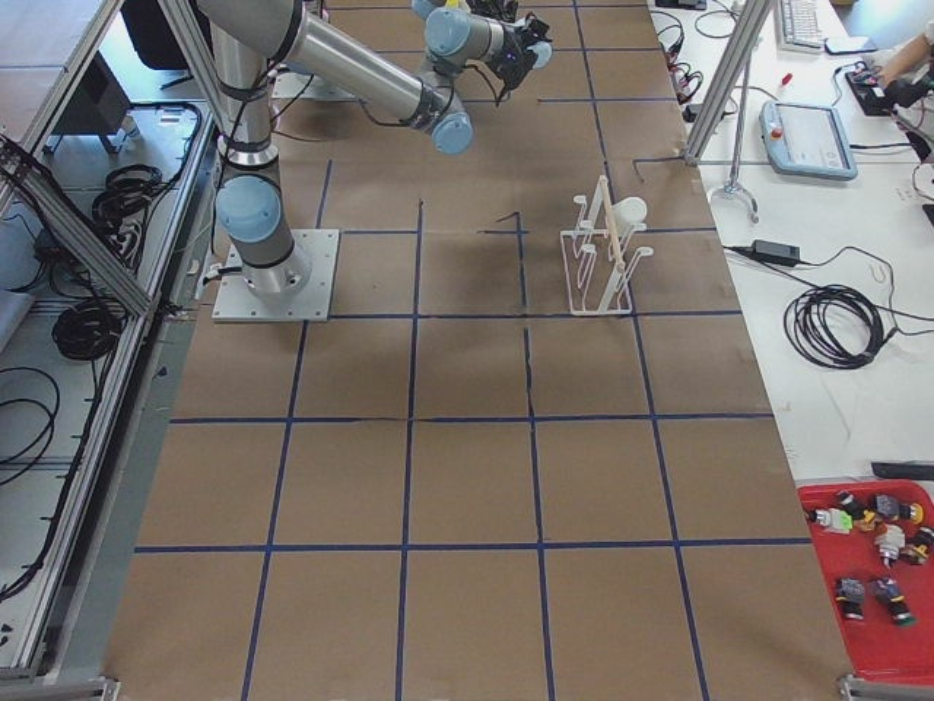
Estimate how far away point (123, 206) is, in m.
2.18
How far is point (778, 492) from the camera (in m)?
0.98
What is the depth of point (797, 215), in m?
1.41
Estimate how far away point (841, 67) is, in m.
1.71
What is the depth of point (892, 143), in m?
1.54
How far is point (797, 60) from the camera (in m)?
1.75
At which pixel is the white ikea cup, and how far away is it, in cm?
(629, 213), 112.6 cm
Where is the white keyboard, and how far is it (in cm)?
(797, 29), 176.2 cm
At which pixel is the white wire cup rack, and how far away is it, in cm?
(594, 288), 119.7 cm
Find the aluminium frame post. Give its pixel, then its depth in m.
(747, 28), 1.097 m
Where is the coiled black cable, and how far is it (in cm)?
(838, 324), 124.4 cm
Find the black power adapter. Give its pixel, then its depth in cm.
(787, 254), 132.4 cm
